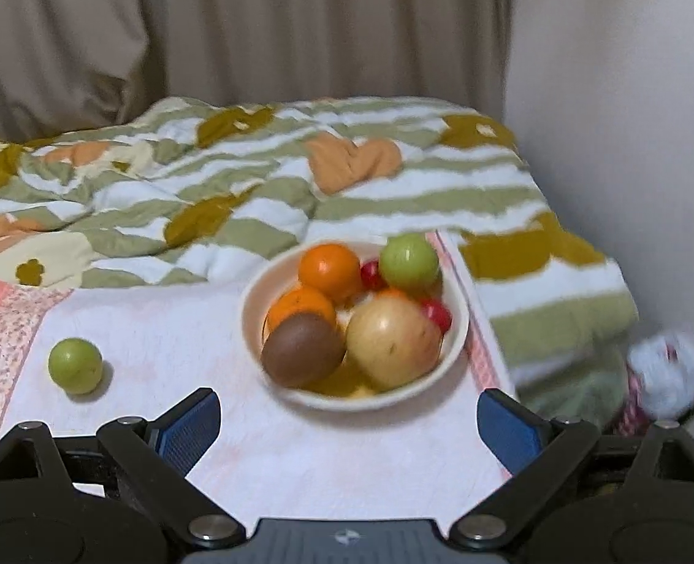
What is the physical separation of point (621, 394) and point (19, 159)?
1462 millimetres

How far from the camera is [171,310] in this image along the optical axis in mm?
453

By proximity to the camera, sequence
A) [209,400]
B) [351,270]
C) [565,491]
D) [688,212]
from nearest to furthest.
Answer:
1. [565,491]
2. [209,400]
3. [351,270]
4. [688,212]

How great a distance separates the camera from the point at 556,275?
588 mm

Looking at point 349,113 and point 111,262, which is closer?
point 111,262

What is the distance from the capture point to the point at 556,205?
1133 mm

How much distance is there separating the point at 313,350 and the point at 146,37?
49.27 inches

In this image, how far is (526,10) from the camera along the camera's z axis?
1.042 metres

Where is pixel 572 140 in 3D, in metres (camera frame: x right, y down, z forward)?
(0.555, -0.349, 0.996)

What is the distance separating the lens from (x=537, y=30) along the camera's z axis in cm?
102.0

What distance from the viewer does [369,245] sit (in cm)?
46.6

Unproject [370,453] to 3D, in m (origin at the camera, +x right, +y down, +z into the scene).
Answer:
(0.018, 0.129, 0.331)

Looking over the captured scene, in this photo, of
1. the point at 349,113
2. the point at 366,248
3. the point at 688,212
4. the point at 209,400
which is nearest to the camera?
the point at 209,400

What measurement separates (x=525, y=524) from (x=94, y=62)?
1.521 meters

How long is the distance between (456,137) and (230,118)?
0.638 meters

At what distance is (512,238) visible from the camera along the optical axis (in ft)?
2.180

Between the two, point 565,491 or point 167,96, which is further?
point 167,96

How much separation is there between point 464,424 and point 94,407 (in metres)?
0.326

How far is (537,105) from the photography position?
112.7cm

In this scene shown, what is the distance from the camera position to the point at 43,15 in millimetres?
1006

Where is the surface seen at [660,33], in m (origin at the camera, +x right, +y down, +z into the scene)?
(0.563, -0.448, 0.586)

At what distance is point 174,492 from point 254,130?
1.227 m

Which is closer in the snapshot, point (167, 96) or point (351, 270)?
point (351, 270)
